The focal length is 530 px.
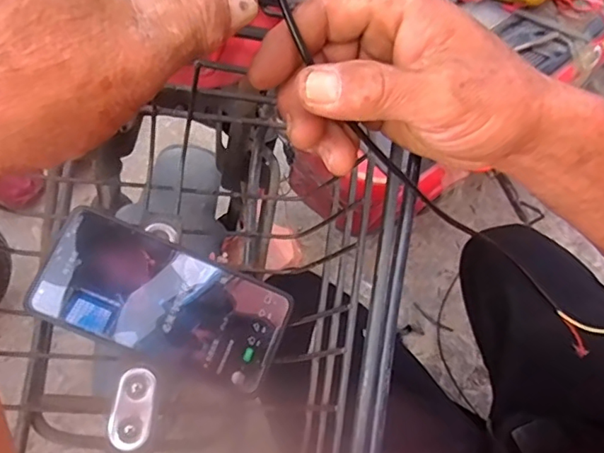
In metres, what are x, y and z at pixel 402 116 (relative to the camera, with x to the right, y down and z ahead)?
(0.042, -0.046, 0.224)

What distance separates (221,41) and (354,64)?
61mm

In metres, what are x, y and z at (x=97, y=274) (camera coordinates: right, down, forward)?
(-0.134, 0.031, 0.349)

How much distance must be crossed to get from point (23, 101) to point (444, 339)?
0.894 m

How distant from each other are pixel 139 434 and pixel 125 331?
0.066m

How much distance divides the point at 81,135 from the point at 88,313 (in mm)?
222

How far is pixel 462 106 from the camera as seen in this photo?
21.9 cm

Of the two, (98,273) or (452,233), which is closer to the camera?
(98,273)

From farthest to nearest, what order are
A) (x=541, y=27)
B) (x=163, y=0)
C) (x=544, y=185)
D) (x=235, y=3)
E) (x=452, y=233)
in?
(x=452, y=233)
(x=541, y=27)
(x=544, y=185)
(x=235, y=3)
(x=163, y=0)

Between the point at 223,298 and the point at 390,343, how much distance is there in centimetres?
13.0

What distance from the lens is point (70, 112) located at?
142 millimetres

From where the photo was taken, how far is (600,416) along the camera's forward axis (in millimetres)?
483

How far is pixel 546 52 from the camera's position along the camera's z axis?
748mm

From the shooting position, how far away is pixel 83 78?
0.465ft

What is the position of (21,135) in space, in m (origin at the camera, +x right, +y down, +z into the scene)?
(-0.071, -0.023, 0.135)

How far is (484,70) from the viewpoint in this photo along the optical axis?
0.223 m

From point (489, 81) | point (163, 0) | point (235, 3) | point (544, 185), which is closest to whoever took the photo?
point (163, 0)

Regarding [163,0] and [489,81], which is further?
[489,81]

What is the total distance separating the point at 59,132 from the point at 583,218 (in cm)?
27.4

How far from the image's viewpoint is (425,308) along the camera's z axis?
967 mm

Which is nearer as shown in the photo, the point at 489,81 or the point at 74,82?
the point at 74,82

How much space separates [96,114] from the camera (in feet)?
0.490

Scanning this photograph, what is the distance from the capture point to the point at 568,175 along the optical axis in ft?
0.902
